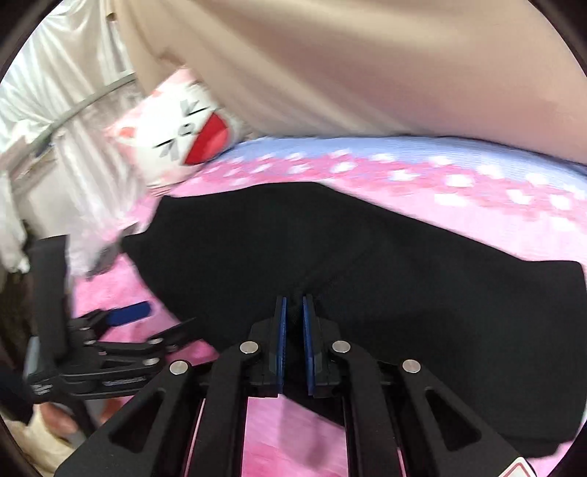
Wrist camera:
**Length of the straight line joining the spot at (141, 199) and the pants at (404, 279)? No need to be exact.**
about 860 mm

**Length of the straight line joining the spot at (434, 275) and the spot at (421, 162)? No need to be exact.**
about 221 mm

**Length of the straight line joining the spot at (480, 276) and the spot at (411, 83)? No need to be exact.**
about 303 mm

